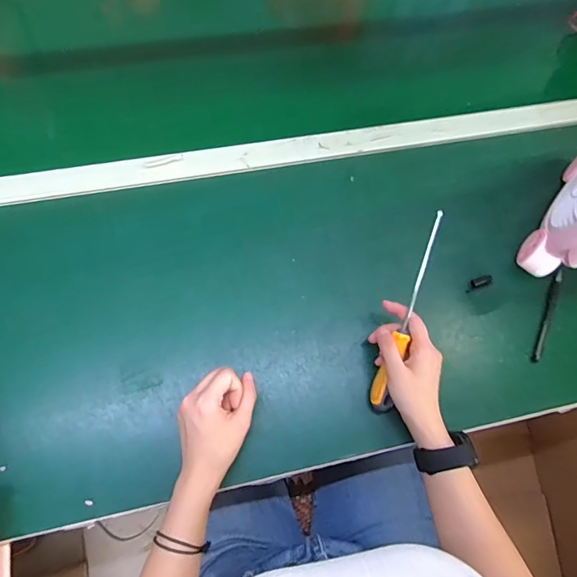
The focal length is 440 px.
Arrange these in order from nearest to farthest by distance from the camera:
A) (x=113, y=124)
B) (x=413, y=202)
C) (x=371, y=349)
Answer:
(x=371, y=349) < (x=413, y=202) < (x=113, y=124)

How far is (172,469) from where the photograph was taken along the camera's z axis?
0.481m

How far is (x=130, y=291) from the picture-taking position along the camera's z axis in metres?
0.546

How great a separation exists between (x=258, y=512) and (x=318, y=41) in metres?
1.016

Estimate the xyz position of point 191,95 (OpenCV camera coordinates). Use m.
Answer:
(-0.248, -0.494, 1.106)

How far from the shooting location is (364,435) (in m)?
0.520

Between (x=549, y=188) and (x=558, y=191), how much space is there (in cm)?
1.5

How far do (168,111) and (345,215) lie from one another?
0.731m

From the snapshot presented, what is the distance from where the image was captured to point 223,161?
0.609 meters

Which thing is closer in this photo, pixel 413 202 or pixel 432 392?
pixel 432 392

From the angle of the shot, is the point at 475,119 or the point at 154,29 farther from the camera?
the point at 154,29

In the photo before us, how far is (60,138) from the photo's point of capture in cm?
102.1

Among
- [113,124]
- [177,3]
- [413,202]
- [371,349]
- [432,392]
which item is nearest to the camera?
[432,392]

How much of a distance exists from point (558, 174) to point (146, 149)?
0.943 m

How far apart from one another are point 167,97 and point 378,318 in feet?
2.802

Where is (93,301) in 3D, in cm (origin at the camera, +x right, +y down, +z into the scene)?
(-24.0, 1.6, 53.6)

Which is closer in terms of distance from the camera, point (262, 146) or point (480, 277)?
point (480, 277)

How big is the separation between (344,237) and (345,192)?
69mm

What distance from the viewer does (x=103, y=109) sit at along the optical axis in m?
1.045

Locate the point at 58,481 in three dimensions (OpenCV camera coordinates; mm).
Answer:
(-251, 209, 476)

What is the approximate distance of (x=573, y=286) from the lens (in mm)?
585

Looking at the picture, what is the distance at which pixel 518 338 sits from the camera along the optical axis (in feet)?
1.850

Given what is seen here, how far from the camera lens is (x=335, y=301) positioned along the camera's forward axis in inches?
22.48
